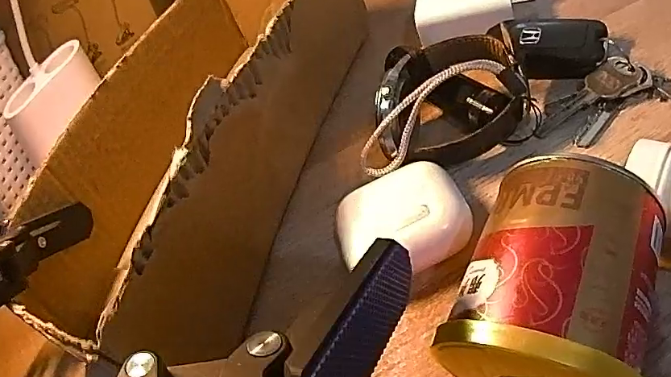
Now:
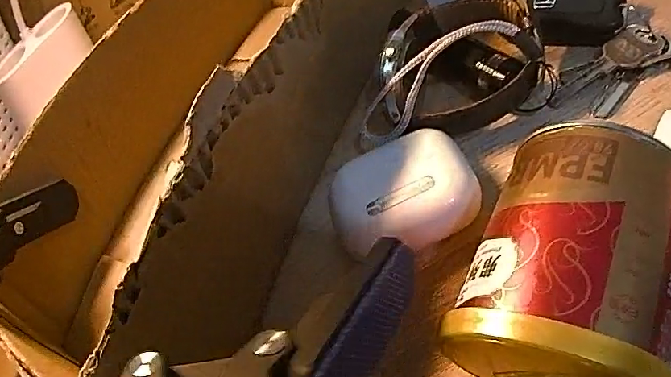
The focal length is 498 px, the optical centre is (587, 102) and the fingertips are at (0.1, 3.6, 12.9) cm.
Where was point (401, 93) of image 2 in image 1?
[397, 128]
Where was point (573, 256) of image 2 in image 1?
[547, 274]
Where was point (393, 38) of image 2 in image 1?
[388, 77]
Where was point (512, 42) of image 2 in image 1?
[498, 78]
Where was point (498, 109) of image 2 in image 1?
[487, 141]
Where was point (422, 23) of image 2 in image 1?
[415, 63]
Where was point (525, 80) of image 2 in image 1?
[511, 114]
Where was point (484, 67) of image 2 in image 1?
[474, 102]
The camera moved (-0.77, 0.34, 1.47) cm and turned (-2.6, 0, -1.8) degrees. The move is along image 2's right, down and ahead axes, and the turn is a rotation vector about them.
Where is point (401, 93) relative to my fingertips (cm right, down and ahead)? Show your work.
In image 1: (397, 128)
Lens distortion: small
Without the rotation = (397, 128) rotated by (2.6, 0, 1.8) degrees = (397, 99)
Parallax in y = 99 − 93 = 6 px, too small to triangulate
Depth ≈ 18.0 cm
Right of the camera ≈ -7.1 cm
Down from the camera ≈ -0.4 cm
From the fingertips = (right, down, depth) − fingertips = (-7.1, -0.4, 18.0) − (0.1, 3.6, 12.9) = (-7.2, -4.0, 5.1) cm
Would closing now pinch that exact spot? no
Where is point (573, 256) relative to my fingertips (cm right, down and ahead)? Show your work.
In image 1: (547, 274)
Lens distortion: too large to triangulate
Depth ≈ 10.0 cm
Right of the camera = (x − centre x) × depth / focal length = (573 − 587) × 10.0 / 498 = -0.3 cm
Down from the camera = (y − centre y) × depth / focal length = (256 − 102) × 10.0 / 498 = 3.1 cm
From the fingertips = (right, down, depth) − fingertips = (-0.3, 3.1, 10.0) − (0.1, 3.6, 12.9) = (-0.4, -0.5, -2.9) cm
Would closing now pinch that exact spot? maybe
